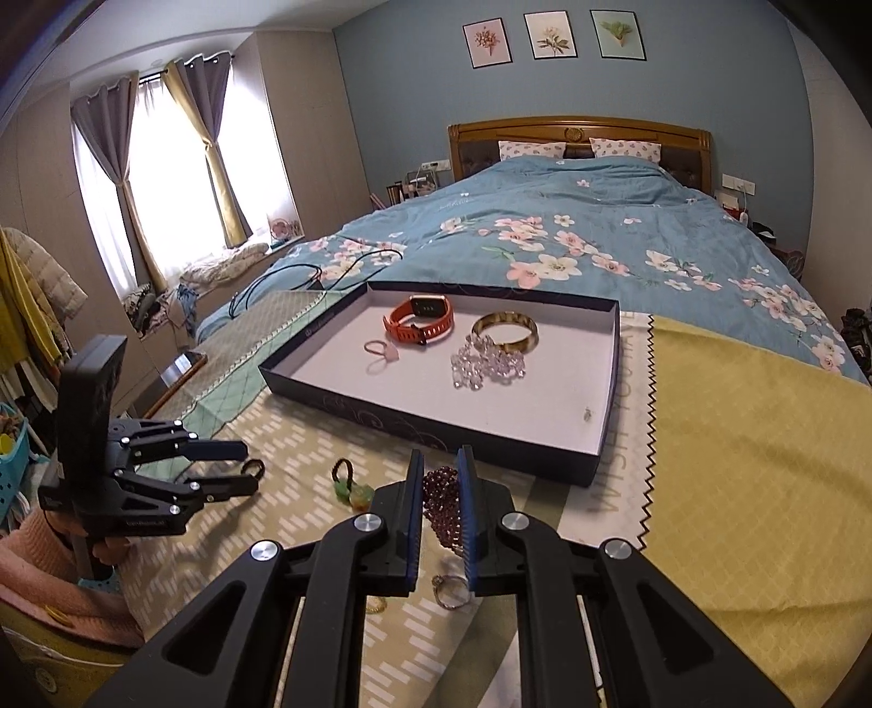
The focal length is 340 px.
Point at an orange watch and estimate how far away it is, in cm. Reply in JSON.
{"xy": [419, 305], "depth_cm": 35.6}
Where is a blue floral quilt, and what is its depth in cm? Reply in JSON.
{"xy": [606, 227], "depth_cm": 80.8}
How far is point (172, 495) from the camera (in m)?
0.151
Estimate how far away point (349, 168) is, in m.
2.420
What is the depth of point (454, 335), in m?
0.327
